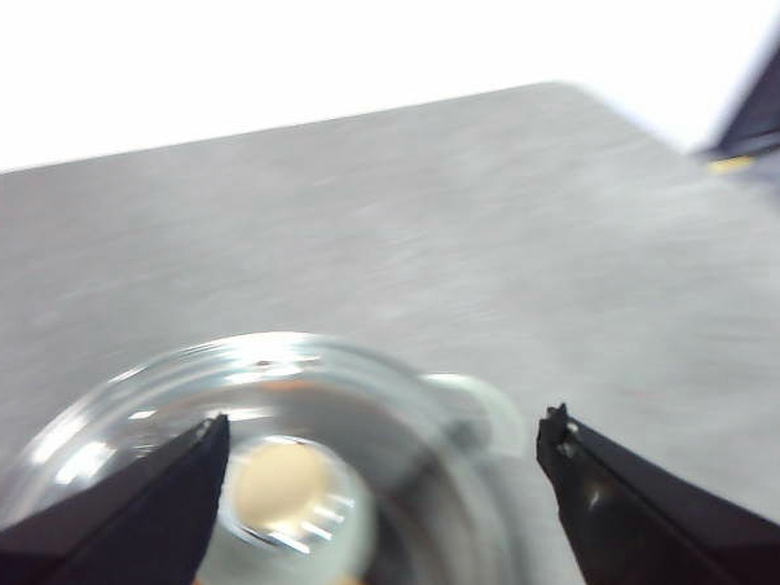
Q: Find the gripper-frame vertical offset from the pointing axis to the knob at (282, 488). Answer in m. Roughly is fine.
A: Go 0.06 metres down.
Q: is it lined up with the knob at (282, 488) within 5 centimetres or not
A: Nope.
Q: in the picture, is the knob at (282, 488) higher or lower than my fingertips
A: In the picture, the knob at (282, 488) appears lower than the fingertips.
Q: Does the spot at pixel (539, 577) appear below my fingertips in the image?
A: Yep.
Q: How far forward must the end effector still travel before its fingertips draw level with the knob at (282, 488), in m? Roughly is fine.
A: 0.06 metres or so.
